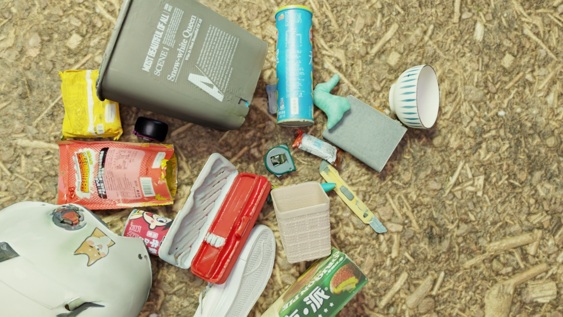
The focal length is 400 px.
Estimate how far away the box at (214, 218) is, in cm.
68.2
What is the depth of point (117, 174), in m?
0.676
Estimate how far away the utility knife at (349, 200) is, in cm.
77.1
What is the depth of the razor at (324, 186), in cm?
75.3
